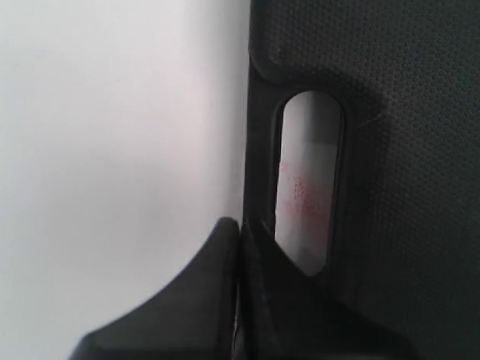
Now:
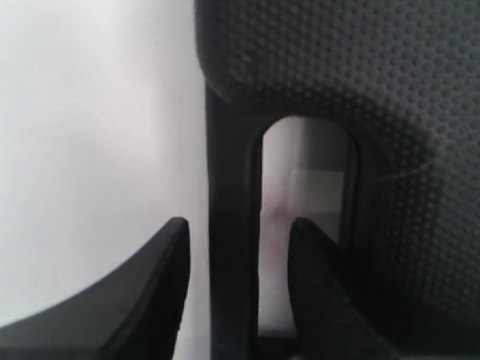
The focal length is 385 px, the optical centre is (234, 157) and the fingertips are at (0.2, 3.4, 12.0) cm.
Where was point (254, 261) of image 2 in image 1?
[274, 203]
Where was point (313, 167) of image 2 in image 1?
[317, 142]
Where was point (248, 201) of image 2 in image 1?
[272, 153]
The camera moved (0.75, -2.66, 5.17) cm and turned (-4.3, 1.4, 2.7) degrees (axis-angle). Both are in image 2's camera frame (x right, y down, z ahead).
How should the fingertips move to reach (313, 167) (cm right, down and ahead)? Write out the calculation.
Same point in image 1: (317, 142)
Lens distortion: small
With the camera's turn undone = (317, 142) rotated by (4.3, -1.4, -2.7) degrees = (306, 109)
Parallax in y = 109 - 167 = -58 px
Pixels from centre = 109 - 157 = -48 px
Depth = (focal length * move down - pixels from centre * move ahead) / parallax = (385 * (-2.66) - (-48) * 5.17) / (-58) = (-1024.1 - (-248.16)) / (-58) = -775.94 / (-58) = 13.4 cm
Right of the camera = (x - centre x) * depth / focal length = (313 - 234) * 13.4 / 385 = 2.7 cm
Down from the camera = (y - centre y) * depth / focal length = (167 - 157) * 13.4 / 385 = 0.3 cm
Offset = (right, down, depth) - fingertips = (2.7, 0.3, 13.4) - (0.2, 3.4, 12.0) = (2.5, -3.1, 1.4) cm
Between the fingers? no
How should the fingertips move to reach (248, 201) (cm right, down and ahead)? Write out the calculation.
Same point in image 1: (272, 153)
Lens distortion: small
With the camera's turn undone = (272, 153) rotated by (4.3, -1.4, -2.7) degrees = (262, 123)
Parallax in y = 123 - 201 = -78 px
Pixels from centre = 123 - 157 = -34 px
Depth = (focal length * move down - pixels from centre * move ahead) / parallax = (385 * (-2.66) - (-34) * 5.17) / (-78) = (-1024.1 - (-175.78)) / (-78) = -848.32 / (-78) = 10.9 cm
Right of the camera = (x - centre x) * depth / focal length = (248 - 234) * 10.9 / 385 = 0.4 cm
Down from the camera = (y - centre y) * depth / focal length = (201 - 157) * 10.9 / 385 = 1.2 cm
Offset = (right, down, depth) - fingertips = (0.4, 1.2, 10.9) - (0.2, 3.4, 12.0) = (0.2, -2.2, -1.1) cm
Between the fingers? no
